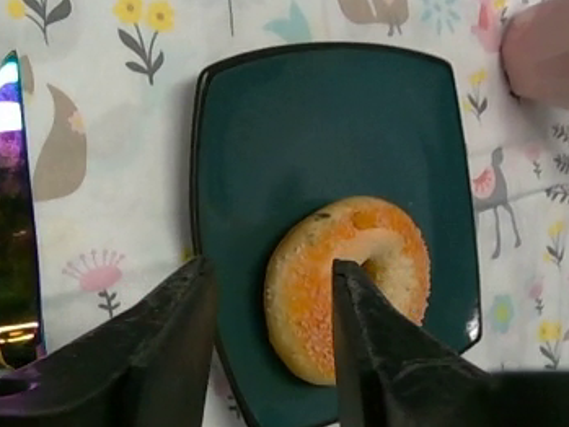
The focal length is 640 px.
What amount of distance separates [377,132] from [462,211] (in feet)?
0.263

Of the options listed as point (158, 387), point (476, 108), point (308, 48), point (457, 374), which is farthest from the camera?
point (476, 108)

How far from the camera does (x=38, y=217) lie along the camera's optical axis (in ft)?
0.826

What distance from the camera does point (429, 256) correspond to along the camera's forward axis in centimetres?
35.7

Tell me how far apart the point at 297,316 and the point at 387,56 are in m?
0.148

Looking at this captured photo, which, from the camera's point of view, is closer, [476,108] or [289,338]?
[289,338]

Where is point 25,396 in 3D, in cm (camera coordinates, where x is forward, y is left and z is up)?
(7.1, 2.9, -2.0)

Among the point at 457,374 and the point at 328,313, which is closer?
the point at 457,374

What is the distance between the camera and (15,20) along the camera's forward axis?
24.7cm

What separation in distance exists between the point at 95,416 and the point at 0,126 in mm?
199

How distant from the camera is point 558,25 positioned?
39.1cm

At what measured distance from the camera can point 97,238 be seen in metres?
0.266

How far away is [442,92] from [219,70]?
148mm

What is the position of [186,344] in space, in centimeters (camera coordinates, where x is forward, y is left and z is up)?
(12.4, 1.9, -2.5)

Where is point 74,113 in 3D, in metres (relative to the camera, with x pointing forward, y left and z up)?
(0.260, 0.085, 0.041)

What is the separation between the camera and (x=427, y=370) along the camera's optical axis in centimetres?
8.2

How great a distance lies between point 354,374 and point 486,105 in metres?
0.347

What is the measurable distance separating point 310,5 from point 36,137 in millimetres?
158

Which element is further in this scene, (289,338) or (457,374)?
(289,338)

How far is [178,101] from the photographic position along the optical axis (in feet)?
0.945

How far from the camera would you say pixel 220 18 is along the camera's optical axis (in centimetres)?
30.1

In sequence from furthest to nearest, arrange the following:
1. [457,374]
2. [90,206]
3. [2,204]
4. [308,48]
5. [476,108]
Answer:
[476,108] > [308,48] > [90,206] > [2,204] > [457,374]

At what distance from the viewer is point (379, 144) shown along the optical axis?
0.337m
